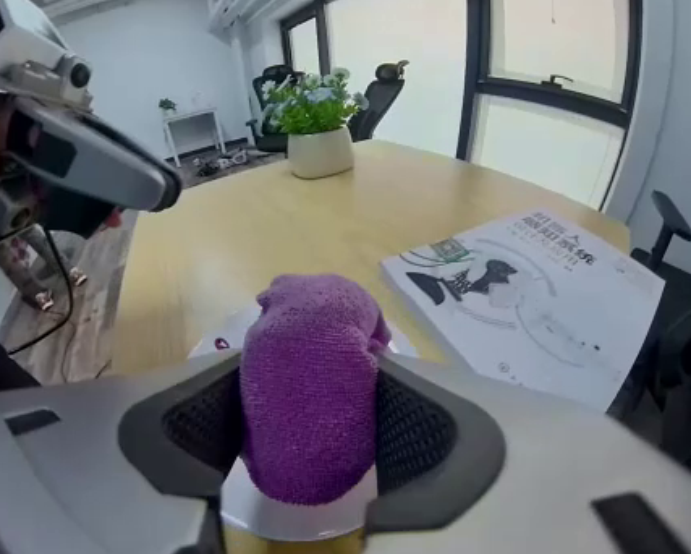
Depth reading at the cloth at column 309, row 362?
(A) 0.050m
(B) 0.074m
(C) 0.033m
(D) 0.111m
(B) 0.074m
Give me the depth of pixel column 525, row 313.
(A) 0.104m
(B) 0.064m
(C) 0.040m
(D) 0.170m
(D) 0.170m
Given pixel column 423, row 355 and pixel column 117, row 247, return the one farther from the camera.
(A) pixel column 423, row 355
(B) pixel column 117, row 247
(B) pixel column 117, row 247
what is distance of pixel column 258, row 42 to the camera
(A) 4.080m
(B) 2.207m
(B) 2.207m
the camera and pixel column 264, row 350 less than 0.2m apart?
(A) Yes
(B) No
(A) Yes
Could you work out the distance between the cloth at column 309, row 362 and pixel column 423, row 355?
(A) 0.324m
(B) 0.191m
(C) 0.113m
(C) 0.113m
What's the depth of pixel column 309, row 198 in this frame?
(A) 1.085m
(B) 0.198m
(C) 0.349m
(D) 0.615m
(C) 0.349m
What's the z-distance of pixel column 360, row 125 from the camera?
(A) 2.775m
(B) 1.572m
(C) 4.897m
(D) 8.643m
(B) 1.572m
